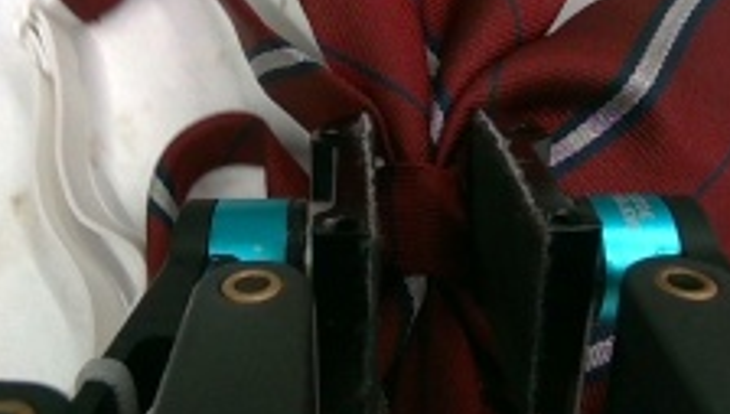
Which one is deeper in the image, the point at <496, 180> or the point at <265, 334>? Looks like the point at <496, 180>.
I'm checking: the point at <213, 99> further than 3 in from the camera? Yes.
Tell me the distance from the viewpoint to the point at <24, 360>. (Unit: inches) Roughly is fine. The depth is 5 in.
Would you say the point at <721, 17> or the point at <575, 295> is farther from the camera? The point at <721, 17> is farther.
Tell me how far it is between the point at <689, 109> and the point at <213, 99>. (Unit: inches) Roughly is fine. roughly 4 in
